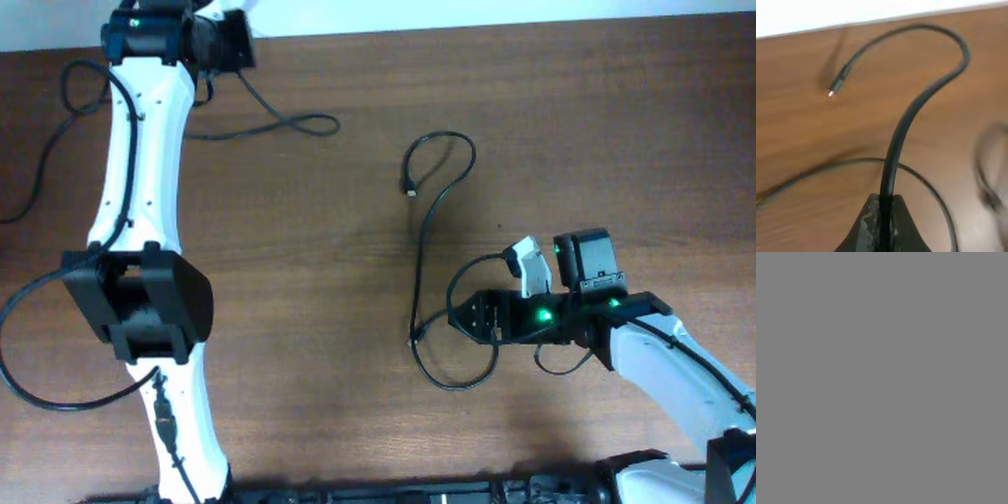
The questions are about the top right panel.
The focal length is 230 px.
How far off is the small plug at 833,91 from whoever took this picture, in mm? 305
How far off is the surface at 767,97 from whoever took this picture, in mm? 288
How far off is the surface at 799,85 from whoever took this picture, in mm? 298
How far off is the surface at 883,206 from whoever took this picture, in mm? 81
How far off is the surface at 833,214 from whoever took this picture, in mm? 280
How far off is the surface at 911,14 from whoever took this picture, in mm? 338
